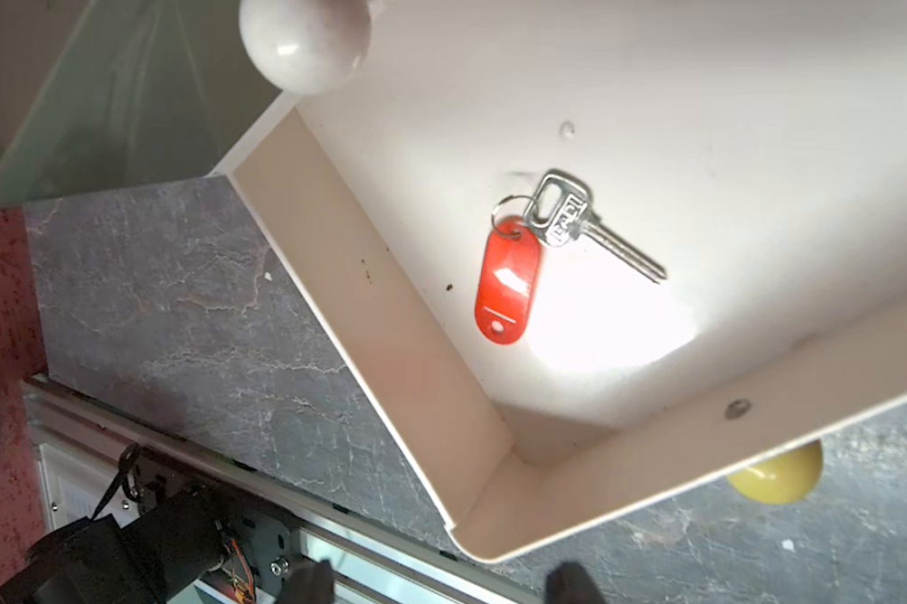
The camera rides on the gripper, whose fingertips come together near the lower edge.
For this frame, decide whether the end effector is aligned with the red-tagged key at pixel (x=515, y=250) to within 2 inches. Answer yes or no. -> Yes.
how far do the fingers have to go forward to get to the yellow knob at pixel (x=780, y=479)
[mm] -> 66 millimeters.
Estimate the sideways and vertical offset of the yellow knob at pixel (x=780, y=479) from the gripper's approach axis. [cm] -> Right 9.8 centimeters and down 4.2 centimeters.
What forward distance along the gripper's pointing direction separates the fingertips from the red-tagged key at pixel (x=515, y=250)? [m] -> 0.146 meters.
